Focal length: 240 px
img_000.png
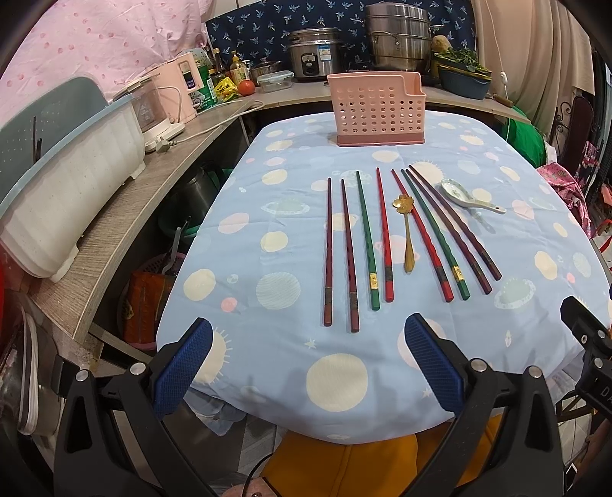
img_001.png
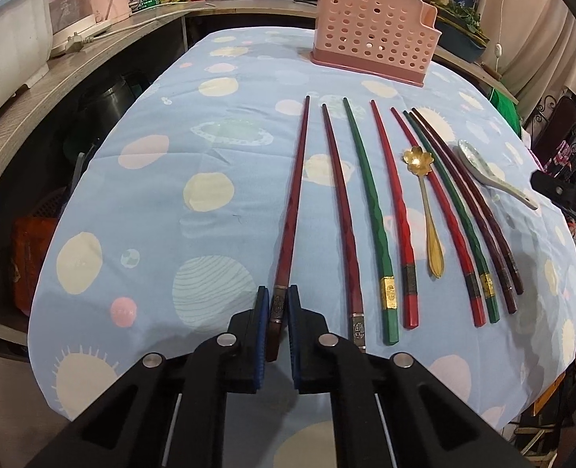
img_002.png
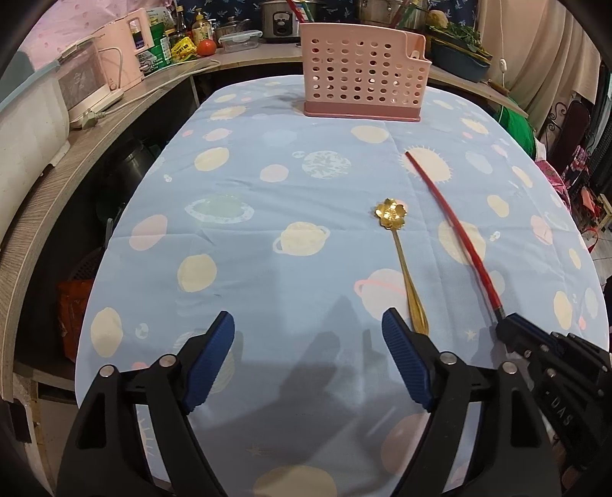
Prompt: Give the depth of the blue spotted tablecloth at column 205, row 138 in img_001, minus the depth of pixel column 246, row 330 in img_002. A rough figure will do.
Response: 4 cm

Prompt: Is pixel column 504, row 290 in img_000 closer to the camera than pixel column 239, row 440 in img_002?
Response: no

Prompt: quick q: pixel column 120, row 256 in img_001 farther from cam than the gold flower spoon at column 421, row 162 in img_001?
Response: no

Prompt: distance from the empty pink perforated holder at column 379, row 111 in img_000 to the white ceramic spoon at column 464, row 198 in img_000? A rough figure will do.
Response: 22 cm

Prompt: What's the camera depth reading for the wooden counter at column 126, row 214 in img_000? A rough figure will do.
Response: 30 cm

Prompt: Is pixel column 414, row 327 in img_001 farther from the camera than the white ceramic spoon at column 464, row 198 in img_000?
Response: no

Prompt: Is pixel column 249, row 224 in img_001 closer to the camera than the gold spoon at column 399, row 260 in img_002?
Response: yes

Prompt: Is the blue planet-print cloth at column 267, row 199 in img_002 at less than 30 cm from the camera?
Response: yes

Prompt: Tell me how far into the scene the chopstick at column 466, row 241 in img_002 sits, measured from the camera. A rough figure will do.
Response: 18 cm

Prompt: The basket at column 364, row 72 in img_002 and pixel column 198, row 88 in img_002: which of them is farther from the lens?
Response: pixel column 198, row 88 in img_002

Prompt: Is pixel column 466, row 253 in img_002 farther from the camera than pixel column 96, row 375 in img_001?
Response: yes

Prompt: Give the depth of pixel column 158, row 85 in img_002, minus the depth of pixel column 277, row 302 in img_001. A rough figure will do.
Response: 20 cm

